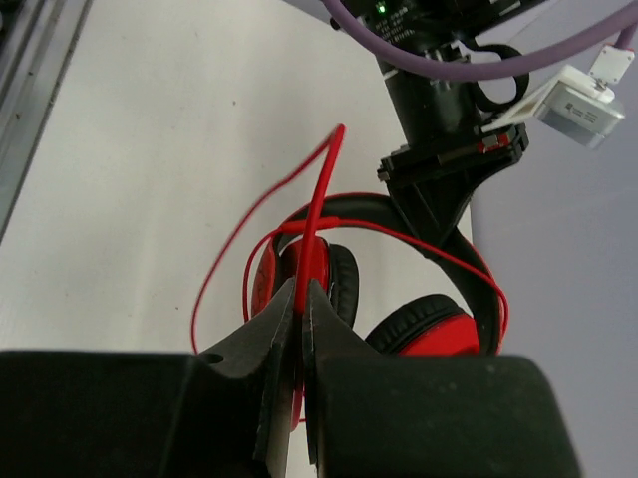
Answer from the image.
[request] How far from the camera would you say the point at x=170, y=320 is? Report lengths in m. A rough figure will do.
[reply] 0.45 m
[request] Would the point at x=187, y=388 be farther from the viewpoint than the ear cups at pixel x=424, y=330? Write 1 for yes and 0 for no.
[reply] 0
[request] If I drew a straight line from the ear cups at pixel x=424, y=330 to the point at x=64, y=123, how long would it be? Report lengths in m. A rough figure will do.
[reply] 0.47 m
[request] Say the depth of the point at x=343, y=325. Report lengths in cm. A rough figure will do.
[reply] 10 cm
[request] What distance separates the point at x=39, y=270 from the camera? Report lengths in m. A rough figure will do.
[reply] 0.41 m
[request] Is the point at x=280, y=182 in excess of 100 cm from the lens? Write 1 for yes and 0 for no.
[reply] 0
